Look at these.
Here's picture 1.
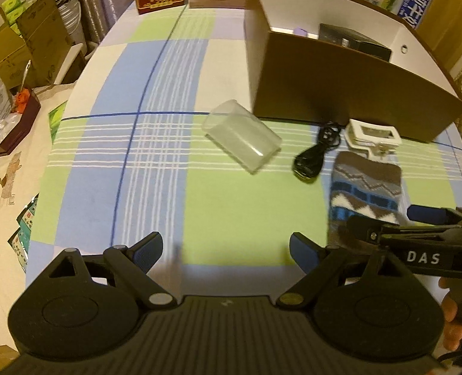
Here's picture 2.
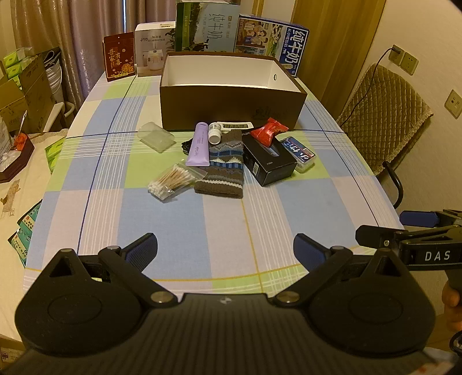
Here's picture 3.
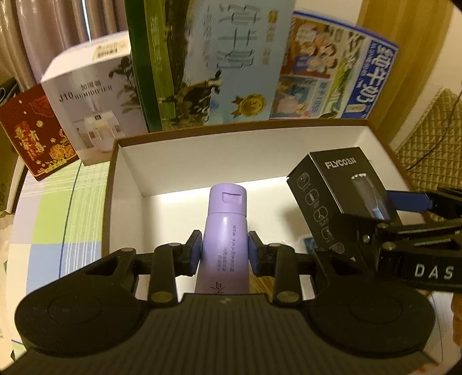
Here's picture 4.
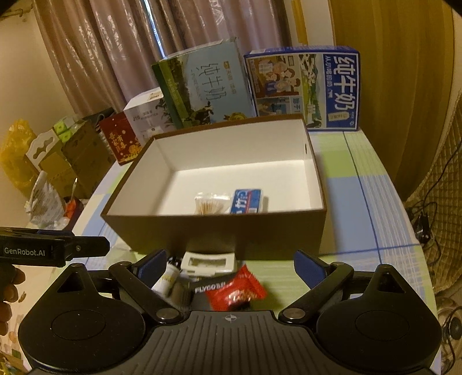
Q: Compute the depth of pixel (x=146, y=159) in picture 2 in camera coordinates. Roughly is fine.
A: Around 43 centimetres
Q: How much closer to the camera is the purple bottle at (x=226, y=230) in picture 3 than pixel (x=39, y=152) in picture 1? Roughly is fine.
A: 37 centimetres
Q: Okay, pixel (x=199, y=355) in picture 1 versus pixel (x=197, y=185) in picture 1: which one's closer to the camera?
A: Pixel (x=199, y=355) in picture 1
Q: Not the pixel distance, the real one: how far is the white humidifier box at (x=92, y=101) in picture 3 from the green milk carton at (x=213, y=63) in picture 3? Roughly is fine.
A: Around 17 centimetres
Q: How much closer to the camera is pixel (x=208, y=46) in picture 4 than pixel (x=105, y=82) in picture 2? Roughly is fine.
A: 22 centimetres
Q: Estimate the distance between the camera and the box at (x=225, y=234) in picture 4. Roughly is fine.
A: Around 28 centimetres
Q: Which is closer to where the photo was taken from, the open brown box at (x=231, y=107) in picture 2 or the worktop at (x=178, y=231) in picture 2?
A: The worktop
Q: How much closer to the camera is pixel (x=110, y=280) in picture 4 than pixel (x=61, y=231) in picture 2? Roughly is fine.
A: 22 centimetres
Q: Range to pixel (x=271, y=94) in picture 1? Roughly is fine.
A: Around 22 centimetres
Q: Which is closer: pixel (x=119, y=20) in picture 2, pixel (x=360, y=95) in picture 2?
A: Pixel (x=360, y=95) in picture 2
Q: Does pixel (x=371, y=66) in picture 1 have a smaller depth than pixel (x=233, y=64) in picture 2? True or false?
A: True
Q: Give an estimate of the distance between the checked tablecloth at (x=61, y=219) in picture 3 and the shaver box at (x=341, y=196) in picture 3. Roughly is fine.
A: Around 37 centimetres
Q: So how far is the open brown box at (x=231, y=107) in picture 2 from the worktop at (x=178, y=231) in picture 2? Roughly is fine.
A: Around 29 centimetres
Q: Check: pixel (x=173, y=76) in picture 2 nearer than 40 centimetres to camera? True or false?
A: False
